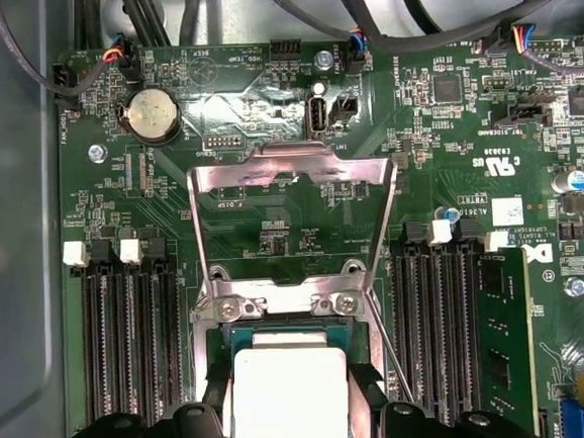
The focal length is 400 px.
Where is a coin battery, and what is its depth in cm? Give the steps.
Position in the image: (150, 110)
Endpoints: (131, 95), (173, 138)
Span in the image = sqrt((173 - 131)^2 + (138 - 95)^2) = 60 px
True span: about 2.4 cm
Depth = focal length * true span / span in the image = 400 * 2.4 / 60 = 16.0 cm
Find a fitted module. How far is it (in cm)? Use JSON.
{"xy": [499, 330], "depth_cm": 14.6}
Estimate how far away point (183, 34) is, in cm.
18.0
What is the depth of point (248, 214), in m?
0.164
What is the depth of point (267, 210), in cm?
16.4
